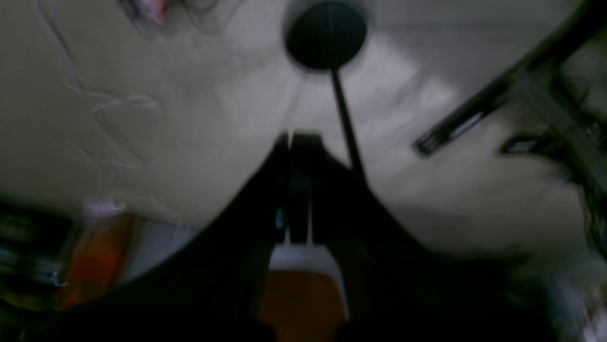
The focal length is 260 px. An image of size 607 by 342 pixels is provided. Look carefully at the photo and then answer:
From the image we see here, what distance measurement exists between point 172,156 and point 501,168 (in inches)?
18.35

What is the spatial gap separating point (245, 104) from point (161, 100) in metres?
0.094

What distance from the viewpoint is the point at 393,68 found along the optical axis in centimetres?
25.8

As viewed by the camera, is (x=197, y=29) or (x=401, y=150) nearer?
(x=197, y=29)

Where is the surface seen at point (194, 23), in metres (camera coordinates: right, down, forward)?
(-0.100, -0.134, 0.236)

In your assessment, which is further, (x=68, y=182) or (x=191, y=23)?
(x=68, y=182)

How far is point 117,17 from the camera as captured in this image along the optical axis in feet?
0.750

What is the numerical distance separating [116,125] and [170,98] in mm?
91

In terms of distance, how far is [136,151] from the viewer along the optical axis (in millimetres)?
357

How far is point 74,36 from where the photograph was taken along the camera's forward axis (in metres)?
0.241

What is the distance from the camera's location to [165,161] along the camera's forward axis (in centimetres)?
36.9

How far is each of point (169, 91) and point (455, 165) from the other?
1.238ft

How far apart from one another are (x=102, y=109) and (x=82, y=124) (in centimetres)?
4.3

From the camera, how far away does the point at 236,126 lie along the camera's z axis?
324 mm

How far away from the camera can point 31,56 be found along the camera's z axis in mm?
255

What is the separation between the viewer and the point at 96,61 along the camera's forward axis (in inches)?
10.25

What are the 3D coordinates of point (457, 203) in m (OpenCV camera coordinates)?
(0.256, 0.053, 0.433)

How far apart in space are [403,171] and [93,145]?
429 mm

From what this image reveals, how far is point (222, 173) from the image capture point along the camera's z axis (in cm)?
38.9

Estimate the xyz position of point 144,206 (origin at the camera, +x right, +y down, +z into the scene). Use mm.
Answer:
(-280, 61, 454)
